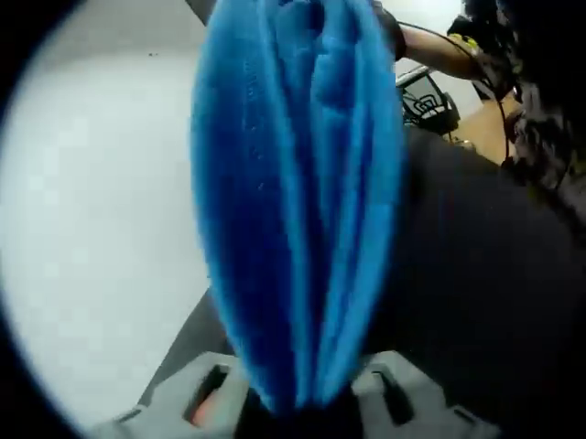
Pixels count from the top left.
**Question:** What's the camera's distance to point (194, 306)?
Options: 49 cm | 71 cm
**Answer:** 49 cm

**Question:** Which of point (159, 358) or point (173, 359) is the shorter distance from the camera?
Options: point (159, 358) | point (173, 359)
**Answer:** point (173, 359)

**Question:** Distance from point (170, 211) to point (194, 306)?
Options: 33 cm | 67 cm
**Answer:** 33 cm

